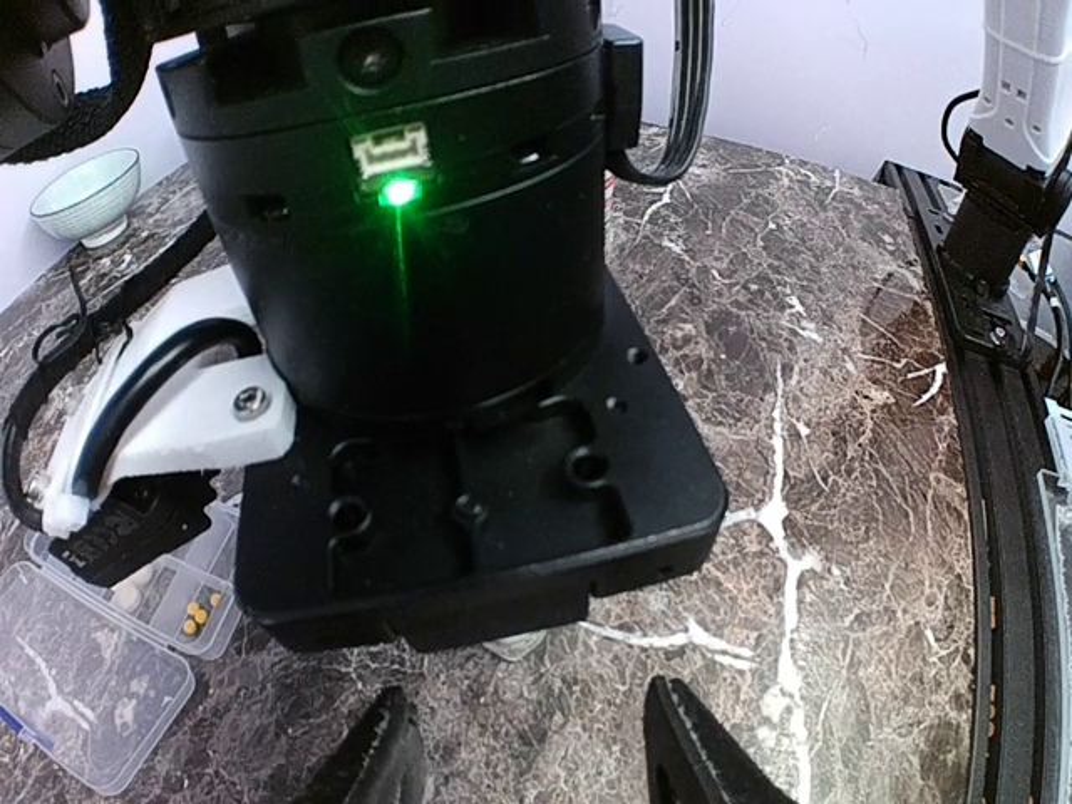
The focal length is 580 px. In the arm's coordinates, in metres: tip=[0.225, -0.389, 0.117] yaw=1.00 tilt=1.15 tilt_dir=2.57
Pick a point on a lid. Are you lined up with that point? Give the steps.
Lid: at (91, 694)
Where the gripper would land, going straight down: (529, 769)
Offset right in the picture: about -0.187 m
Offset up in the picture: about 0.005 m
Picture right, in the arm's axes = (cos(yaw), sin(yaw)) = (cos(1.00), sin(1.00)) = (0.540, 0.841)
Picture up, in the arm's axes = (-sin(yaw), cos(yaw)) = (-0.841, 0.540)
Move = offset right * picture right + offset up * picture up = -0.187 * (0.540, 0.841) + 0.005 * (-0.841, 0.540) = (-0.105, -0.155) m
New position = tip + move = (0.225, -0.389) + (-0.105, -0.155) = (0.120, -0.544) m
Length of the move = sqrt((-0.105)^2 + (-0.155)^2) = 0.187 m
Lined up (within 0.02 m)? 0.187 >= 0.02, so no
